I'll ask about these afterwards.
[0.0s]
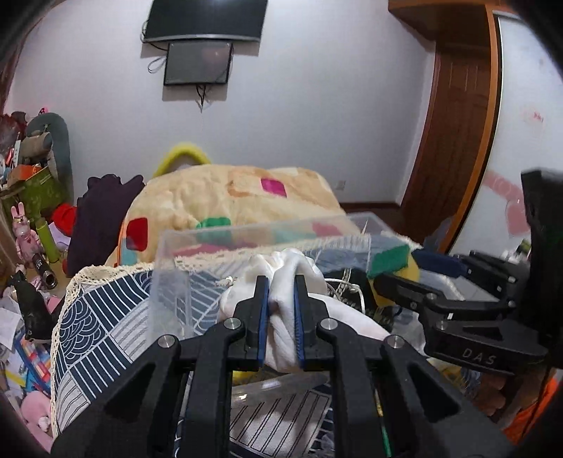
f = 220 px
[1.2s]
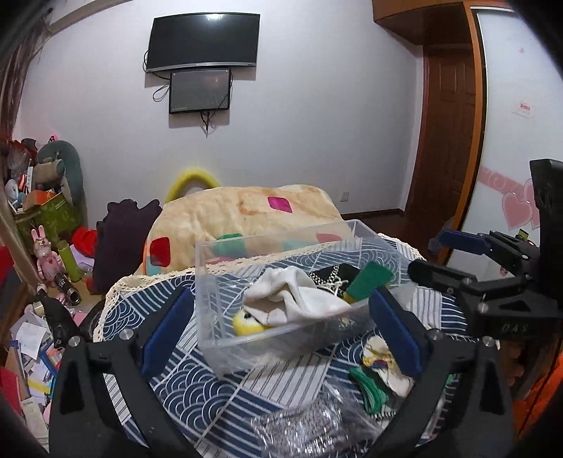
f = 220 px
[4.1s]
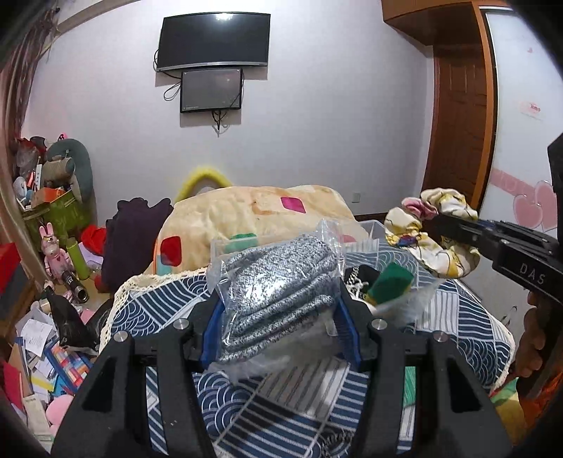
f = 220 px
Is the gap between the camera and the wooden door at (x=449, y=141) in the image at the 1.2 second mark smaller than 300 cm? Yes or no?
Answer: Yes
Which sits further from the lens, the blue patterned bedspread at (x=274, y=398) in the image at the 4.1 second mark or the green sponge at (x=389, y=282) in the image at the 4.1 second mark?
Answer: The green sponge, by depth.
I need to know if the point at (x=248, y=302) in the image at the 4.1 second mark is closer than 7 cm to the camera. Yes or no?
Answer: No
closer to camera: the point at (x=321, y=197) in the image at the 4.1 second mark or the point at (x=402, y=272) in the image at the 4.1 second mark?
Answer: Should be the point at (x=402, y=272) in the image at the 4.1 second mark.
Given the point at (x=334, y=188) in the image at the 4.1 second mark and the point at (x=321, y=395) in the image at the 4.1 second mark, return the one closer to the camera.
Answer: That's the point at (x=321, y=395) in the image at the 4.1 second mark.
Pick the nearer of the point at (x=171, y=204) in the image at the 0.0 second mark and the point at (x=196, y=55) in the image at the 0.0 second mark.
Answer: The point at (x=171, y=204) in the image at the 0.0 second mark, by the look of it.
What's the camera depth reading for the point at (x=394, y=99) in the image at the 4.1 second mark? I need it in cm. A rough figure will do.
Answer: Around 152 cm.
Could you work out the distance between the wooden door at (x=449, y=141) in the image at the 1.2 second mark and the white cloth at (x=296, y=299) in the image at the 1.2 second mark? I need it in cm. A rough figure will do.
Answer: They're about 221 cm apart.
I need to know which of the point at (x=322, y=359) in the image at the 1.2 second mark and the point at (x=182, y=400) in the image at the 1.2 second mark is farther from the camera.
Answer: That would be the point at (x=322, y=359) in the image at the 1.2 second mark.
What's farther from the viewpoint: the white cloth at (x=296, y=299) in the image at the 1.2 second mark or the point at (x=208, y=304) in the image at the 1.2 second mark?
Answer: That's the point at (x=208, y=304) in the image at the 1.2 second mark.
